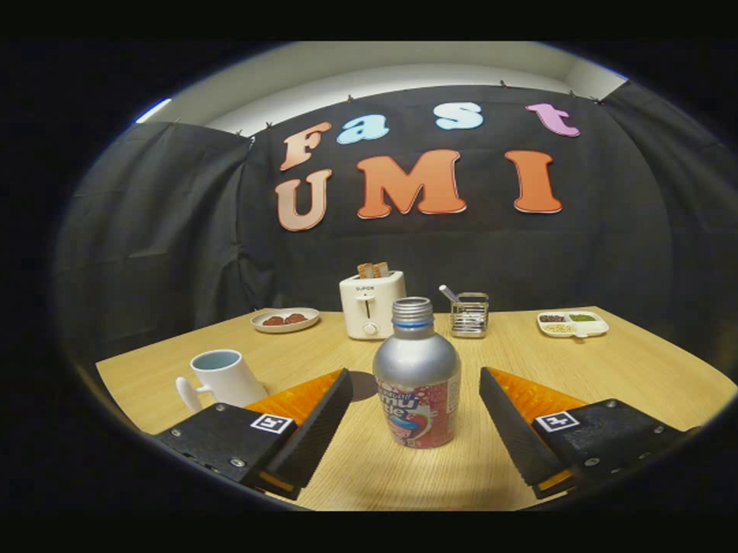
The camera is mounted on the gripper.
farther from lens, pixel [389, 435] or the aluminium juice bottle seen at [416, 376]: Pixel [389, 435]
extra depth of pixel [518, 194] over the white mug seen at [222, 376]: 0.487 m
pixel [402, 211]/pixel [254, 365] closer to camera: Pixel [254, 365]
